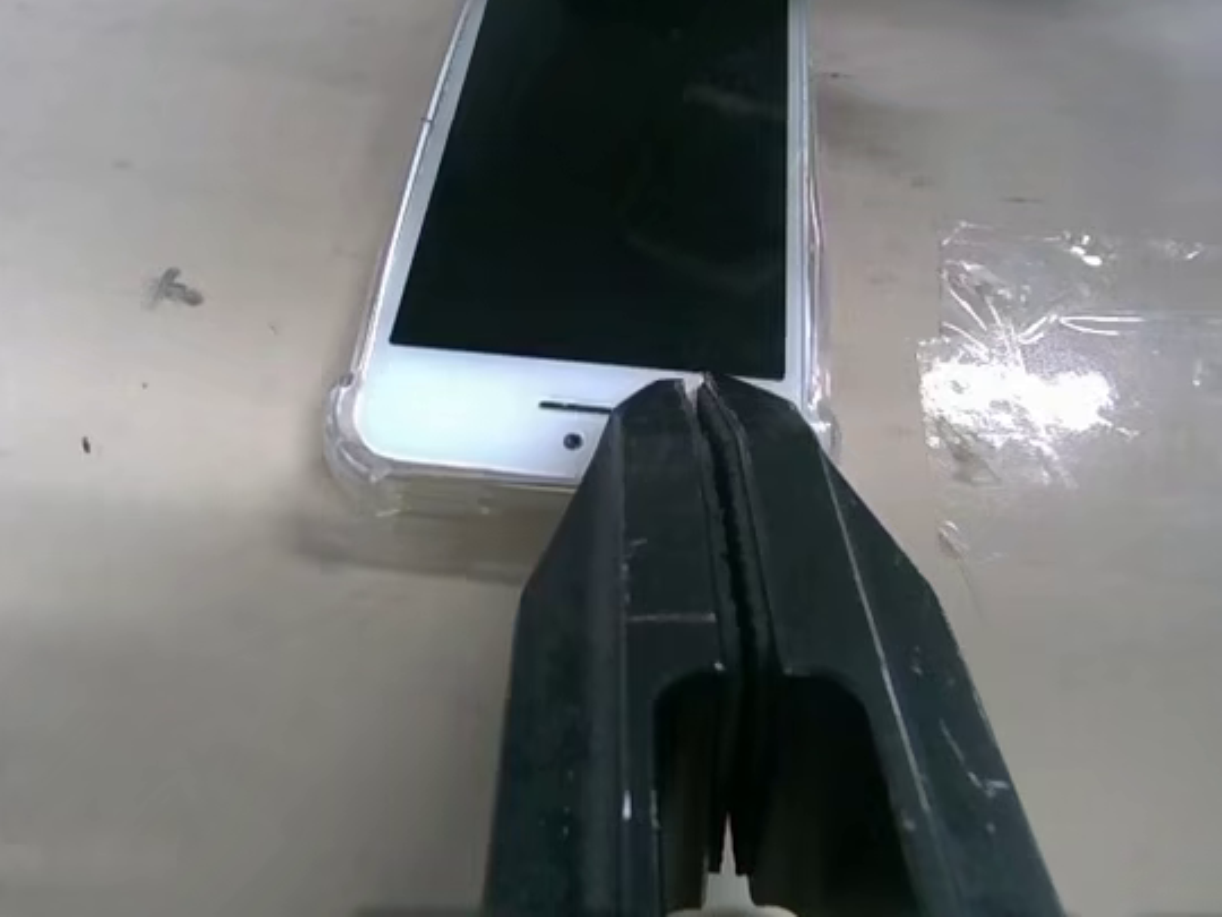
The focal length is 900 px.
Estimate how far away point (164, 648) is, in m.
0.098
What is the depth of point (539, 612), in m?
0.067
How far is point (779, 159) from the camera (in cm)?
13.0
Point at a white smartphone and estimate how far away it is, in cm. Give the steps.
Pixel: (598, 238)
Edge pixels: (409, 180), (809, 200)
Apparent size = √((809 − 409)² + (200 − 180)²) = 400 px
Physical size ≈ 5.6 cm
Distance = focal length × physical size ÷ apparent size = 900 × 5.6 ÷ 400 = 12.6 cm
